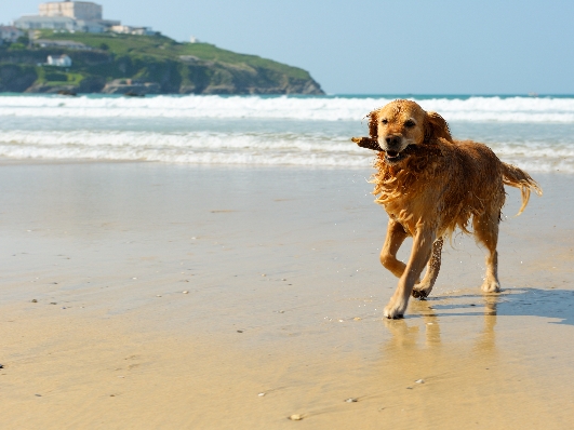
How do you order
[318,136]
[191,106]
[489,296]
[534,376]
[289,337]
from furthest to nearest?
[191,106]
[318,136]
[489,296]
[289,337]
[534,376]

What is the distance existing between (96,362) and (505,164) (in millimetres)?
3419

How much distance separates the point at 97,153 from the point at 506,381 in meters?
12.4

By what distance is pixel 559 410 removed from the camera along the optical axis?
3113 mm

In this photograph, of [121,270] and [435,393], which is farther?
[121,270]

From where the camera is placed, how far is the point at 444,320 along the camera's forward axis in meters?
4.59

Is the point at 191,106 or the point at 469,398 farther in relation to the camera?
the point at 191,106

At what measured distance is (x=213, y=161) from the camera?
1335cm

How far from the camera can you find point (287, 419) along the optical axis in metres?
3.04

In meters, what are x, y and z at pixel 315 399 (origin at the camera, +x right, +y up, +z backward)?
(0.12, -0.77, -3.26)

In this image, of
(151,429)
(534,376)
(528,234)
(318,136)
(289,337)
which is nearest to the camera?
(151,429)

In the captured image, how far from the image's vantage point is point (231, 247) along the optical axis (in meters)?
6.54

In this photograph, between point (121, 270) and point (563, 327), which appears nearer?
point (563, 327)

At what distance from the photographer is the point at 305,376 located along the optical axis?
354 cm

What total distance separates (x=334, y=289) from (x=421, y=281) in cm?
59

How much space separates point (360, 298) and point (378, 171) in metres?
0.84

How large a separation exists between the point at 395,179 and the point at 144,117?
943 inches

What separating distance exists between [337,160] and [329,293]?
810 cm

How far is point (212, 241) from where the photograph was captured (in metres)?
6.81

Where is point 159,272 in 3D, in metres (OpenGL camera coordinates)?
(-0.91, -0.41, -5.64)

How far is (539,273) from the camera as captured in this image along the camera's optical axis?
576cm

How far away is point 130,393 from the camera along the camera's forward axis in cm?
331

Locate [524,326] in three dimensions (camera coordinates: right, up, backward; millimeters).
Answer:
(1345, -633, -4418)
